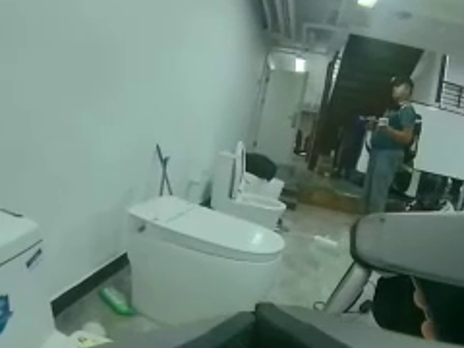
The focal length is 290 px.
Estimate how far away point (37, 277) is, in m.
0.497
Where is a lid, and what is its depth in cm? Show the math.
Pixel: (223, 234)
Endpoints: (135, 206), (278, 254)
Size in the image = √((278 - 135)² + (254 - 206)²) = 151 px
Actual size ≈ 64.8 cm
Distance = focal length × actual size / size in the image = 290 × 64.8 / 151 = 124.5 cm
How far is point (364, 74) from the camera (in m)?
4.197
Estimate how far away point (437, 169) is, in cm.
370.1
